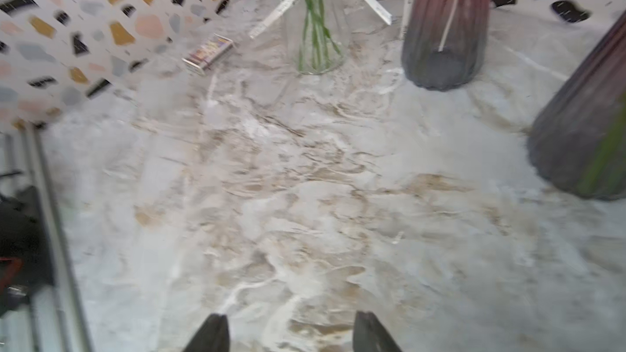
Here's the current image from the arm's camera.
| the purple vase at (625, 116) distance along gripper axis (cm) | 15.7 |
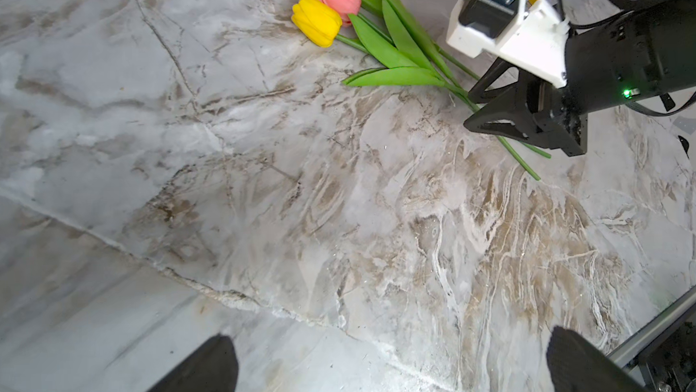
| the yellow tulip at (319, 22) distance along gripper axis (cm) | 25.6 |
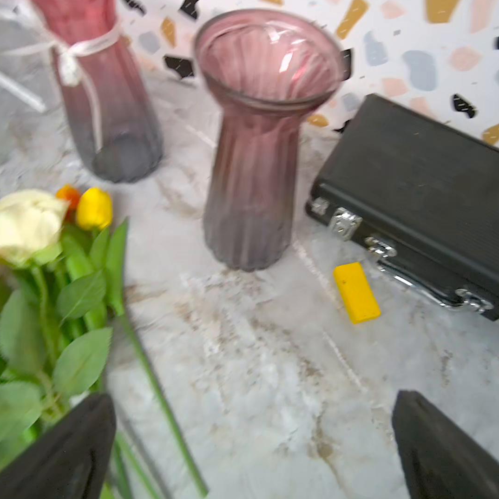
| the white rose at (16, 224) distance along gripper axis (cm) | 17.8 |
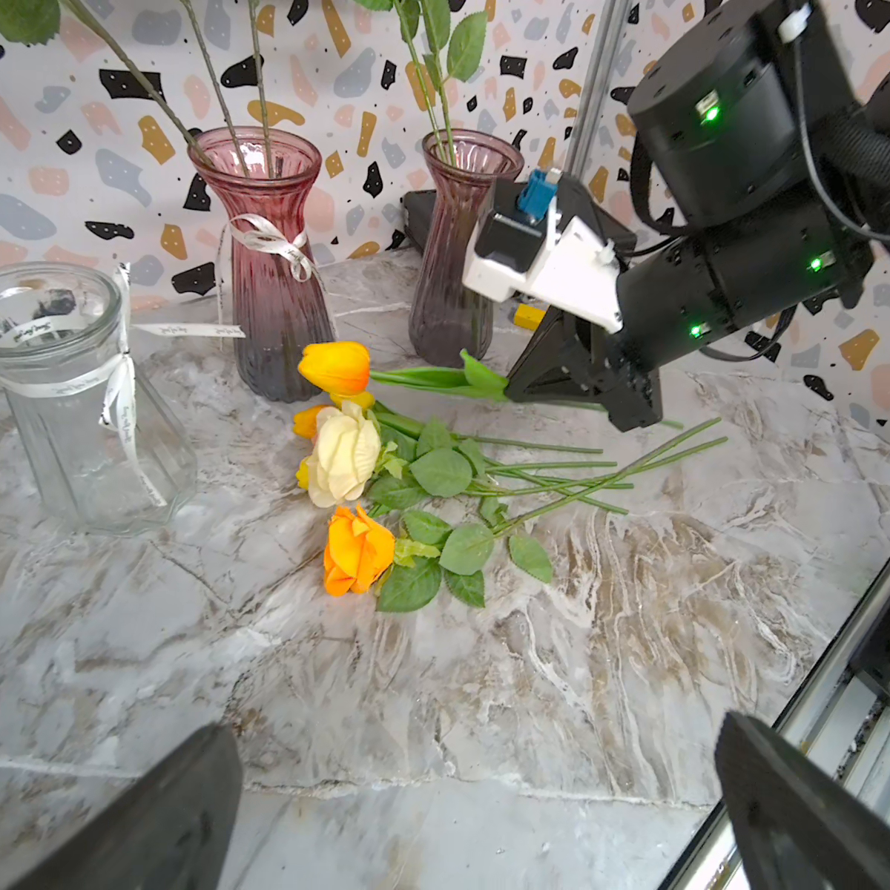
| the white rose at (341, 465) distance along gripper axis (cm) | 29.6 |
